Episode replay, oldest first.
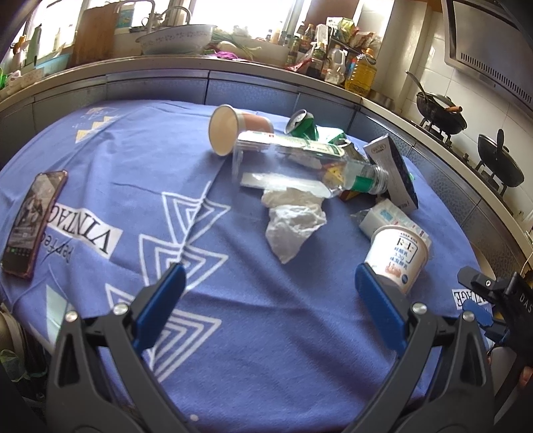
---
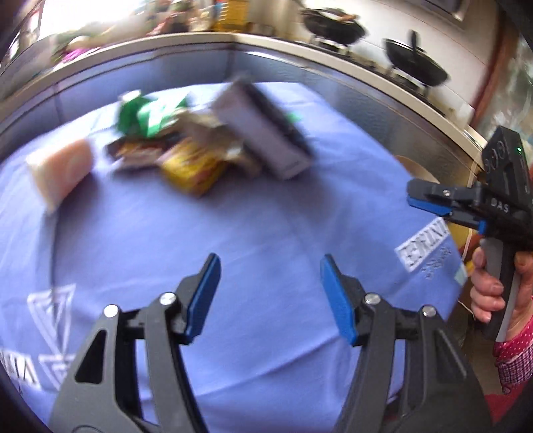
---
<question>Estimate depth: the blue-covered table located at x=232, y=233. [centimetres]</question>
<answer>18.3cm</answer>
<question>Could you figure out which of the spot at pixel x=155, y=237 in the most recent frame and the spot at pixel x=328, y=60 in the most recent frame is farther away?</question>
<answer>The spot at pixel x=328, y=60 in the most recent frame</answer>
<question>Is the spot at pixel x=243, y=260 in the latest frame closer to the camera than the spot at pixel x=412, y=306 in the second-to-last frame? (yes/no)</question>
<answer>No</answer>
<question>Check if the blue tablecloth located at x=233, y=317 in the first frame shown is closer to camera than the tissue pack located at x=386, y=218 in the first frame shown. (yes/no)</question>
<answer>Yes</answer>
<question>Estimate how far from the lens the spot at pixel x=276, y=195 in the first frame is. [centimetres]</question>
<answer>20.5cm</answer>
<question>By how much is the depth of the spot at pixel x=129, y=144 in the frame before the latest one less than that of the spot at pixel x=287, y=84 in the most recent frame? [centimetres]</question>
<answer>18.4cm</answer>
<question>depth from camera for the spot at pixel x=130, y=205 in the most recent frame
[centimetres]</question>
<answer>17.3cm</answer>
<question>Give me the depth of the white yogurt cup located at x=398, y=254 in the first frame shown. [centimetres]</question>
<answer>15.2cm</answer>
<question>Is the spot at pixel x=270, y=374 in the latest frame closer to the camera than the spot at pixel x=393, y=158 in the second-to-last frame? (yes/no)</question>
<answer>Yes</answer>
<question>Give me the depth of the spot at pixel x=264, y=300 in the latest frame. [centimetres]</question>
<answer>15.3cm</answer>
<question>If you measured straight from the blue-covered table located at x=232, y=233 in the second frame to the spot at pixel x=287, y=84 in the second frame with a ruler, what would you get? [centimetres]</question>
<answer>43.8cm</answer>
